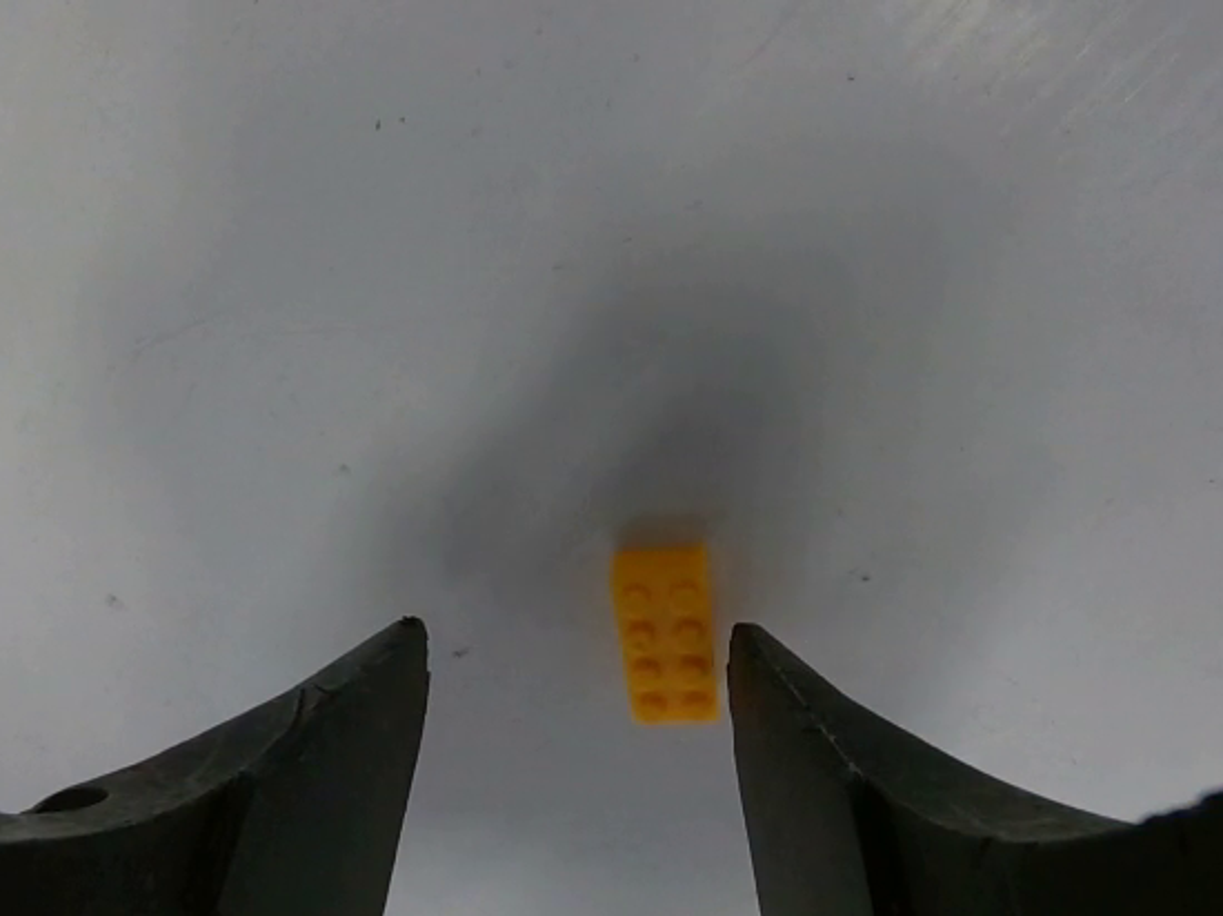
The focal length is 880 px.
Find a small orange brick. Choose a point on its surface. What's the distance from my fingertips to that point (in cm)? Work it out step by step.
Where the fingertips would meet: pixel (573, 637), depth: about 14.9 cm
Small orange brick: pixel (668, 632), depth: about 15.0 cm
Ahead = object depth - fingertip depth = 15.0 - 14.9 = 0.1 cm
Right of the fingertips: about 1.6 cm
Down from the fingertips: about -0.1 cm
Straight-line distance = sqrt(ahead^2 + right^2 + down^2) = sqrt(0.1^2 + 1.6^2 + (-0.1)^2) = 1.6 cm
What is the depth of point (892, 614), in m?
0.151
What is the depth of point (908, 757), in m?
0.087
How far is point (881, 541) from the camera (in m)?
0.143
